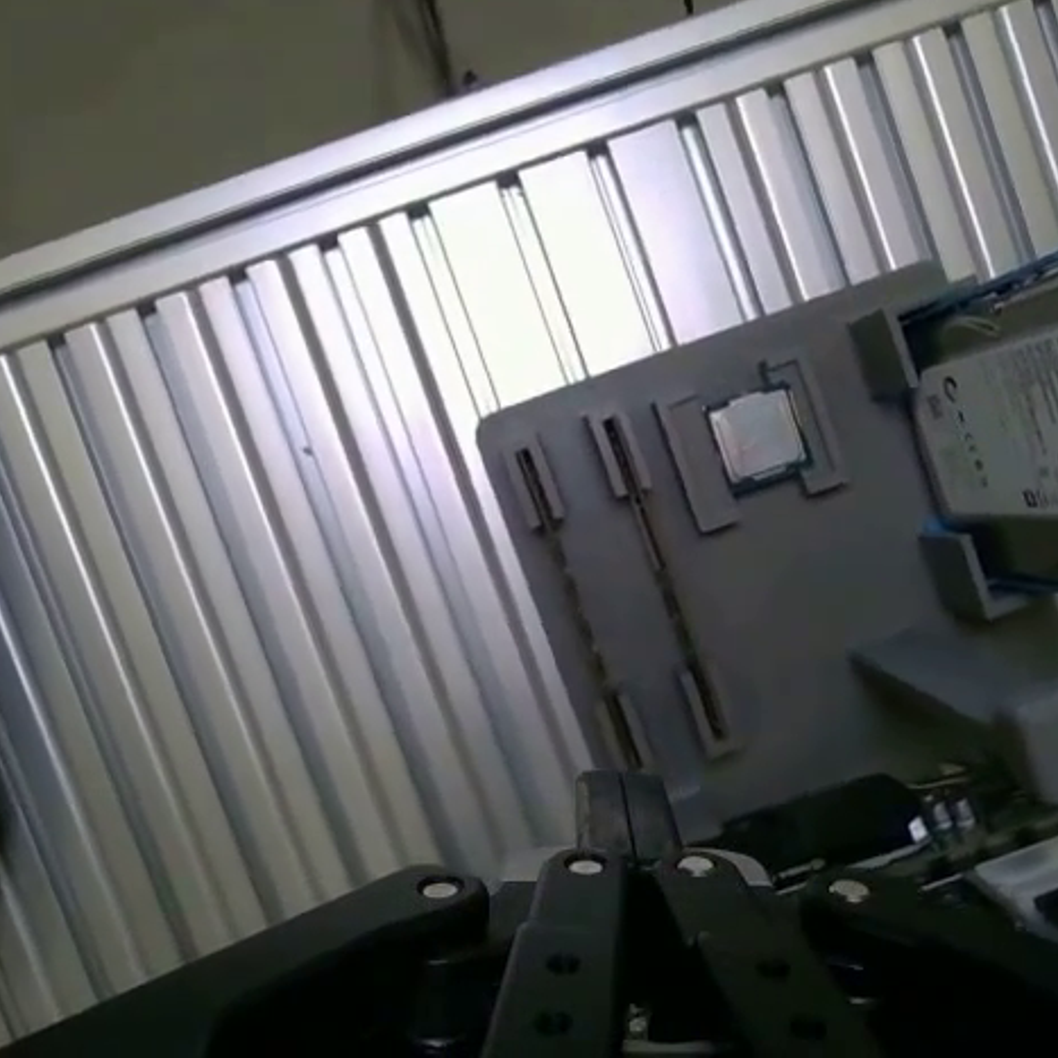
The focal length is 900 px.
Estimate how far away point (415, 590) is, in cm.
37.5
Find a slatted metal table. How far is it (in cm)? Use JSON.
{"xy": [286, 540], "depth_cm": 37.3}
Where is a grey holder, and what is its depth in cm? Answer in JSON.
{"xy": [805, 615], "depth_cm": 37.3}
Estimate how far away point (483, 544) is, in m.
0.375
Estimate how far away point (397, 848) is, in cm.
37.7
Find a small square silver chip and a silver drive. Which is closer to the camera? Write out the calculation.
Small square silver chip: at (753, 436), depth ≈ 35.8 cm
Silver drive: at (1041, 436), depth ≈ 28.5 cm
Comparison: 28.5 < 35.8
Closer: silver drive
